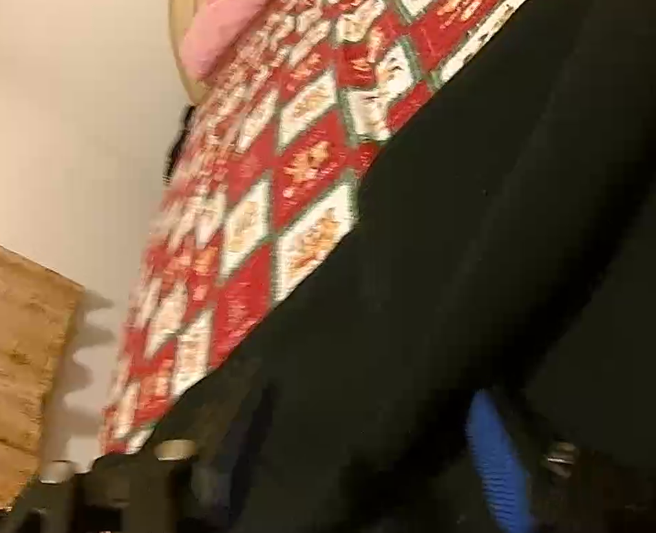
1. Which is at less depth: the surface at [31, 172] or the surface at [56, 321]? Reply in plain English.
The surface at [56, 321] is in front.
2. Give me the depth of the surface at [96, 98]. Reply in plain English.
Roughly 1.81 m from the viewpoint.
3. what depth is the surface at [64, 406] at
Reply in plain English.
The surface at [64, 406] sits about 1.25 m away.
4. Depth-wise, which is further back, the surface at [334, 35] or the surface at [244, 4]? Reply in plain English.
The surface at [244, 4], by depth.
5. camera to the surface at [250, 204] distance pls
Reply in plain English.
0.39 m or so.
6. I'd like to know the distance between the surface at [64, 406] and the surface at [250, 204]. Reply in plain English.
Looks like 1.35 m.
